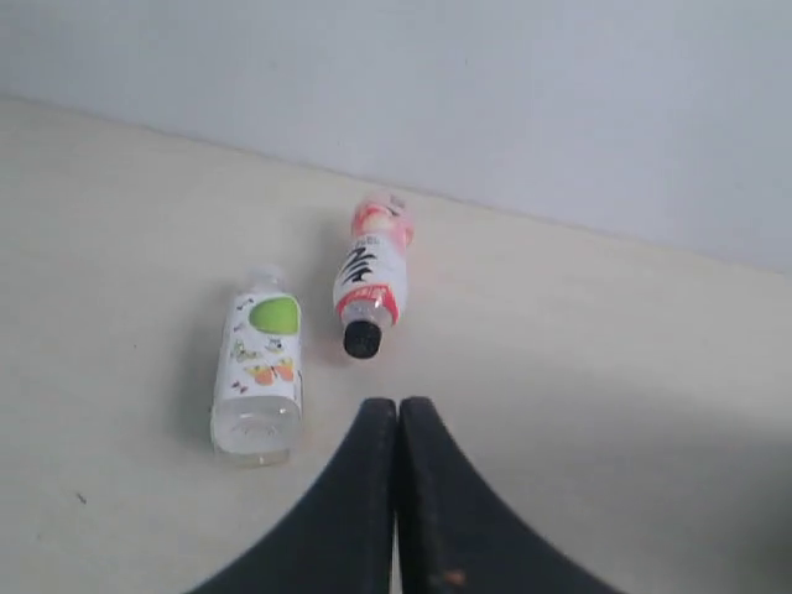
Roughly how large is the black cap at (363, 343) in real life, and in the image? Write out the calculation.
Actual size ≈ 3.0 cm
Edge pixels: (363, 321), (363, 358)
Apparent size = 358 − 321 = 37 px
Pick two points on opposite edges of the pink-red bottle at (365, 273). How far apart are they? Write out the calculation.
Actual size ≈ 6.1 cm
Edge pixels: (341, 267), (407, 285)
Apparent size = √((407 − 341)² + (285 − 267)²) = 68 px
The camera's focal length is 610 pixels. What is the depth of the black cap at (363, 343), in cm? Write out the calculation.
Depth = focal length × actual size / apparent size = 610 × 3.0 / 37 = 49.5 cm
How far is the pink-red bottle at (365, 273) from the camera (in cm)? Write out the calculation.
Depth = focal length × actual size / apparent size = 610 × 6.1 / 68 = 54.7 cm
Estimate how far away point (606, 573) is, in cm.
39.9
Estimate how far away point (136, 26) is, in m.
0.759
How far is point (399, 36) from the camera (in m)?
0.645
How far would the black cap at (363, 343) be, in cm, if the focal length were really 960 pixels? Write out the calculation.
Depth = focal length × actual size / apparent size = 960 × 3.0 / 37 = 77.8 cm
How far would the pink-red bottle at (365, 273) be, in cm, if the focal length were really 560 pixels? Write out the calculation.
Depth = focal length × actual size / apparent size = 560 × 6.1 / 68 = 50.2 cm
